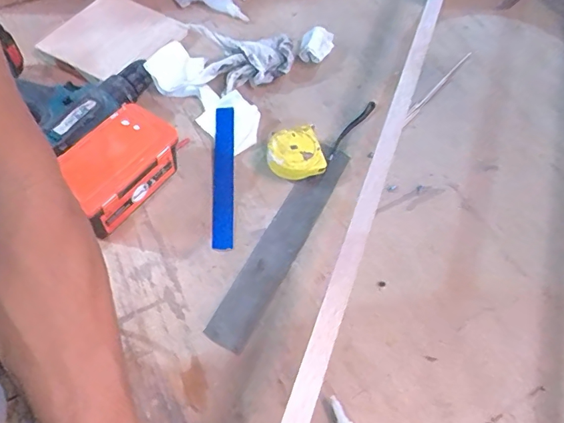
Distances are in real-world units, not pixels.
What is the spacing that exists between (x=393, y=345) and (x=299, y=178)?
218 mm

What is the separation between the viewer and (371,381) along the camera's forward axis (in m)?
0.45

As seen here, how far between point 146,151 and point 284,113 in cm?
21.5

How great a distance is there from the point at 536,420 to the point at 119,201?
0.47m

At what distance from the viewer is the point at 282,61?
25.02 inches

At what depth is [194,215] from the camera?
532mm

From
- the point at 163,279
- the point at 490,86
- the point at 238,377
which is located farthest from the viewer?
the point at 490,86

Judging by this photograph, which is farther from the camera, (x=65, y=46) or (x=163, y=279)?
(x=65, y=46)

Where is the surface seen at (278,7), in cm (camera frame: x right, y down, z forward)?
(-0.6, -39.2, 87.4)

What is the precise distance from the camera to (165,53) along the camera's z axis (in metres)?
0.64

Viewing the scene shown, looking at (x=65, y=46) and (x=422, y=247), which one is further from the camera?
(x=65, y=46)

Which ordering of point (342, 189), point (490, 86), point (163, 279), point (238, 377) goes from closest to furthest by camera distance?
point (238, 377) → point (163, 279) → point (342, 189) → point (490, 86)

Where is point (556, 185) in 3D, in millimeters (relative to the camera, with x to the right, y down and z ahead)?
(342, -33, 564)

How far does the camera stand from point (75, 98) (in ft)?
1.82

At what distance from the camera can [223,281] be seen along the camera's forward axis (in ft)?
1.62

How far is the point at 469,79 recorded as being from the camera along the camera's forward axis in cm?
65.8

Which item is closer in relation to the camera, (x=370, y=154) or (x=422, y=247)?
(x=422, y=247)

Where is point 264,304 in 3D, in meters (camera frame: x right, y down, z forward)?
(-0.018, 0.099, 0.482)

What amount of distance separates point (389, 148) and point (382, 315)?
17.8 centimetres

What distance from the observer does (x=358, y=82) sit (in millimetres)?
652

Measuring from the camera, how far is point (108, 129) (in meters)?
0.51

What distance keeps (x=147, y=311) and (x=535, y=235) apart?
462mm

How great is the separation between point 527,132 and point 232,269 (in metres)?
0.45
